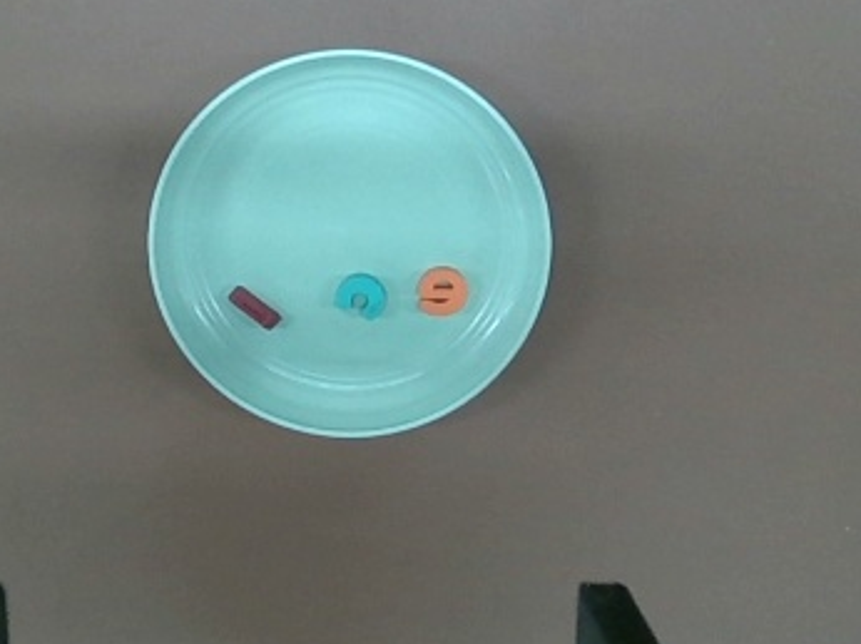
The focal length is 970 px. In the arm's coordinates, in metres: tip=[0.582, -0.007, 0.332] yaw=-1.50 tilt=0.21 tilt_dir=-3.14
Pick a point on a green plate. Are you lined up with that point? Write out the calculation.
Green plate: at (299, 167)
Where the gripper would land: (343, 171)
Gap right in the picture ~ -0.021 m
Gap up in the picture ~ 0.002 m
Picture right, in the arm's axes = (cos(yaw), sin(yaw)) = (cos(-1.50), sin(-1.50)) = (0.071, -0.997)
Picture up, in the arm's axes = (-sin(yaw), cos(yaw)) = (0.997, 0.071)
Move = gap right * picture right + gap up * picture up = -0.021 * (0.071, -0.997) + 0.002 * (0.997, 0.071) = (0.001, 0.021) m
New position = tip + move = (0.582, -0.007) + (0.001, 0.021) = (0.583, 0.014) m
Distance to move = sqrt(0.001**2 + 0.021**2) = 0.021 m
Lined up (within 0.02 m)? 0.021 >= 0.02, so no
